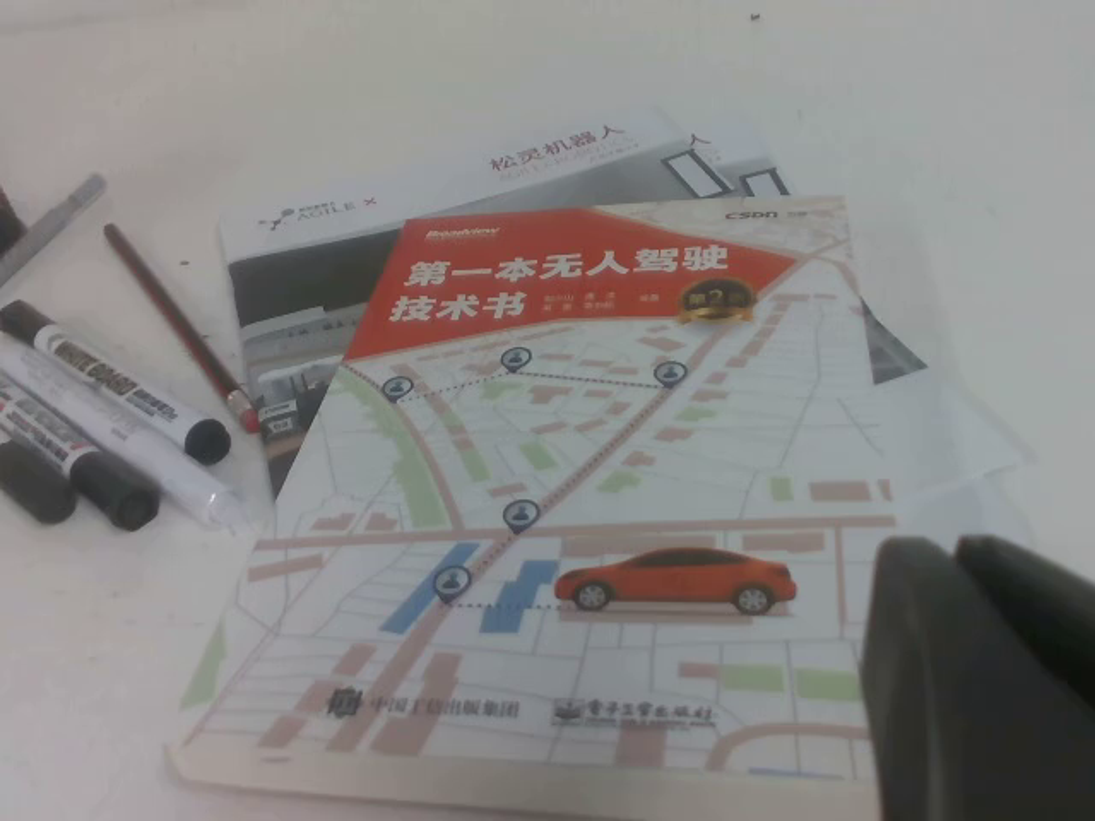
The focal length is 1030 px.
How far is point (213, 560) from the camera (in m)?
0.33
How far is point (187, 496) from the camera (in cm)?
34.1
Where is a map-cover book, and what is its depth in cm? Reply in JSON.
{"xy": [556, 577], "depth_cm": 27.9}
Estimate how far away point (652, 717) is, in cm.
24.3
